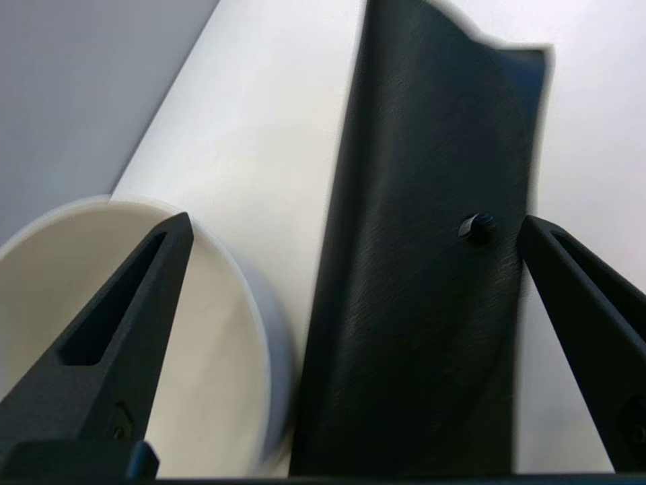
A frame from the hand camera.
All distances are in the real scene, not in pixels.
Q: how far point <169, 350> from point <415, 416>
Tell me briefly.
A: Point <169, 350> and point <415, 416> are 11.4 centimeters apart.
Q: Could you estimate how far point <528, 189> is from the camera? Answer in a sentence.
A: Relative to the camera, point <528, 189> sits at a depth of 13.9 centimeters.
Q: Give me the range from the camera to point <415, 416>. Answer in a sentence.
A: The estimated depth of point <415, 416> from the camera is 12.5 centimeters.
Q: So how far away from us is point <134, 388> in this picture? Tell me briefly.
A: Point <134, 388> lies at roughly 8.1 centimeters from the camera.
Q: I'd like to know how much farther point <191, 97> is than point <93, 38> from where the camera is. Answer in a sentence.
A: With point <93, 38> set to zero depth, point <191, 97> sits at 3.5 centimeters.
Q: Which is the more faraway one, point <169, 350> or point <369, 301>? Answer in a sentence.
A: Between point <169, 350> and point <369, 301>, the one lying at greater depth is point <169, 350>.
Q: So how far is point <528, 189> from point <134, 388>? Answer in a sentence.
A: Point <134, 388> lies at a distance from point <528, 189> of about 12.6 centimeters.
